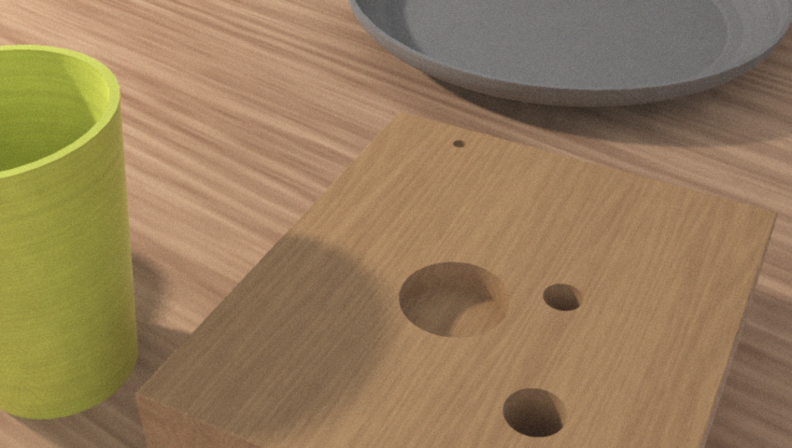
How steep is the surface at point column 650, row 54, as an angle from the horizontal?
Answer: approximately 0 deg
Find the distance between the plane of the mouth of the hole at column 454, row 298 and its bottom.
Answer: approximately 1.1 cm
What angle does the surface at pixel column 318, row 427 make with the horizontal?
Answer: approximately 0 deg
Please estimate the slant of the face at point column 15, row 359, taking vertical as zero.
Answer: approximately 6 deg
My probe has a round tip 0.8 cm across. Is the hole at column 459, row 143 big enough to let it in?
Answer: no
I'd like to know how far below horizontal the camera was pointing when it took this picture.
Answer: approximately 38 deg
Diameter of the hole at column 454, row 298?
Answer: approximately 3.4 cm
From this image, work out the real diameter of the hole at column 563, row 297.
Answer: approximately 1.2 cm
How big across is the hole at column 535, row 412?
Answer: approximately 1.7 cm
